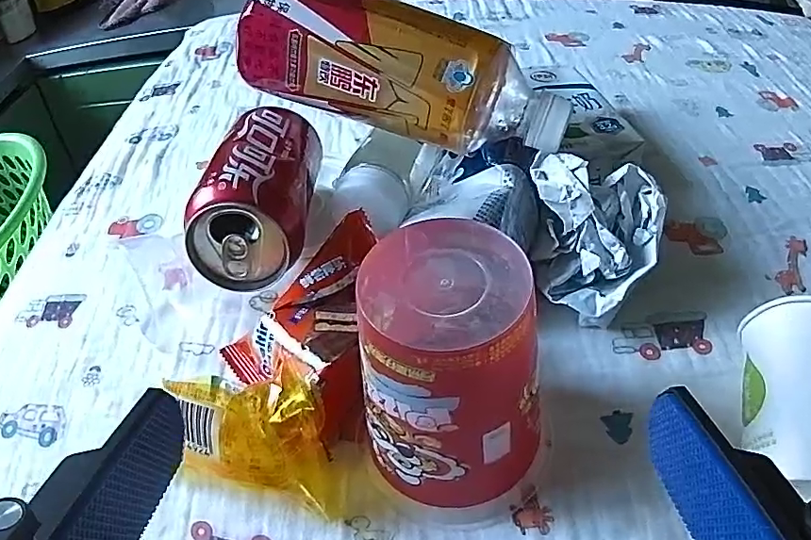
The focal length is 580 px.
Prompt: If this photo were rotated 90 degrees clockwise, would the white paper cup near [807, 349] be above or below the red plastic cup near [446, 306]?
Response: below

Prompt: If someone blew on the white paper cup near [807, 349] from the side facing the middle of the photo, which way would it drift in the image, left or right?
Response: right

